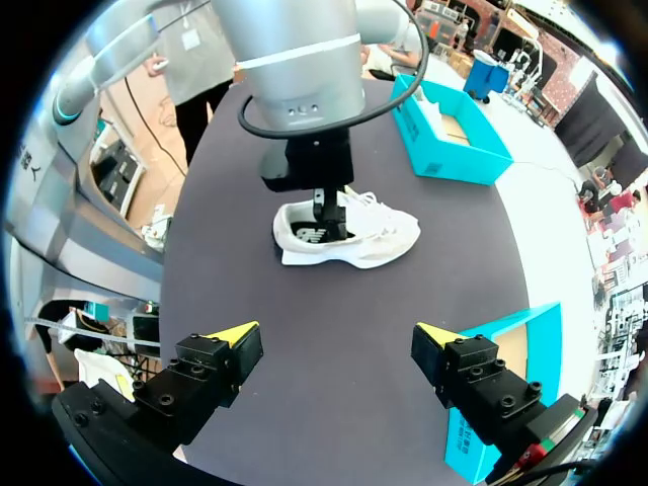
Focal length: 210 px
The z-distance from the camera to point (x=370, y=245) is 37.4 cm.
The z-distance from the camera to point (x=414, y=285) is 42.5 cm.
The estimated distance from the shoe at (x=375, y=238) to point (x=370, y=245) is 1.9 cm.
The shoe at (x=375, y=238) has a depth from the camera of 36.1 cm.
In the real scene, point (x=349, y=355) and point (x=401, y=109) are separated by 68.6 cm, point to point.
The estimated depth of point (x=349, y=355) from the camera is 36.8 cm.
